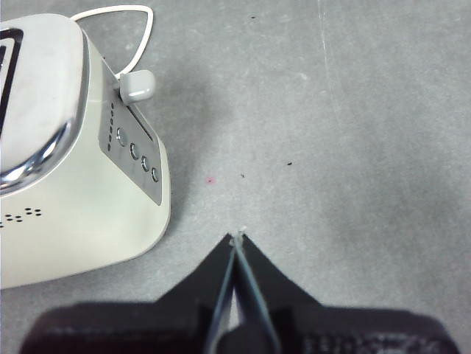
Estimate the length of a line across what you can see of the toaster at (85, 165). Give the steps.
Real size ≈ 20.8 cm
Opposite edges: (85, 32), (85, 271)
Size in pixels = 271 − 32 = 239 px
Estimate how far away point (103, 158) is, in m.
0.23
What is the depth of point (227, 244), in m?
0.12
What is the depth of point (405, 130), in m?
0.35
